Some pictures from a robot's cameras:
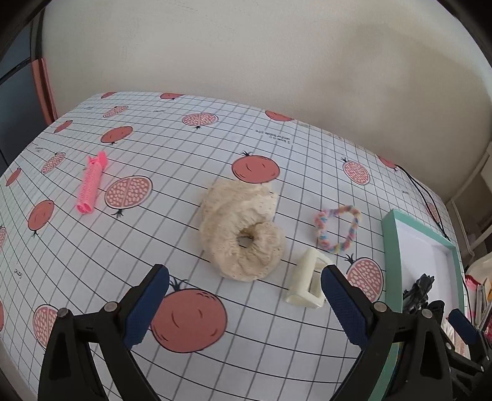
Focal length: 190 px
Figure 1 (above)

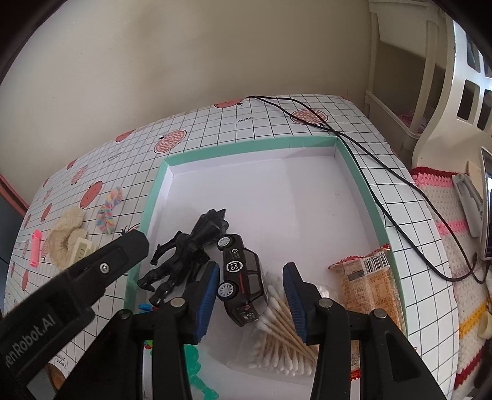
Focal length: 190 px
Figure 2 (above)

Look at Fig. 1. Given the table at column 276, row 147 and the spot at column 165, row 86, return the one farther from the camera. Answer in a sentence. The spot at column 165, row 86 is deeper.
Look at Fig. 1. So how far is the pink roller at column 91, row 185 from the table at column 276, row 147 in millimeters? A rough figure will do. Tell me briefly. Around 297mm.
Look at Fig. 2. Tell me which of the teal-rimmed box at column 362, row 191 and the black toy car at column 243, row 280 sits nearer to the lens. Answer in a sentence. The black toy car is closest.
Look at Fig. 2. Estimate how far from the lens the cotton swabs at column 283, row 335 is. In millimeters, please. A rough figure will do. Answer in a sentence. The depth is 107mm.
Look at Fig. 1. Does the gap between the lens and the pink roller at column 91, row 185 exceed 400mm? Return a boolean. False
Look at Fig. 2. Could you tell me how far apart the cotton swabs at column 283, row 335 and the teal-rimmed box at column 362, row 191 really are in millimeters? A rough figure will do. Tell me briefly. About 150mm.
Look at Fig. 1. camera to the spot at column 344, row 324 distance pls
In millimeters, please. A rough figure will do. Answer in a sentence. I'd estimate 69mm.
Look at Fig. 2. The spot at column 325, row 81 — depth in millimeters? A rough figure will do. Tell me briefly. Roughly 351mm.
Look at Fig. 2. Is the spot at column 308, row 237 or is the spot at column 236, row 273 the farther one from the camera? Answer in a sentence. It's the spot at column 308, row 237.
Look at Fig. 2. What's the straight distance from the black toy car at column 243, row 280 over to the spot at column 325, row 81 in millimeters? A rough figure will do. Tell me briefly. roughly 485mm
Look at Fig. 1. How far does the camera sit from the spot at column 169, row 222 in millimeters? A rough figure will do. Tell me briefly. About 203mm.
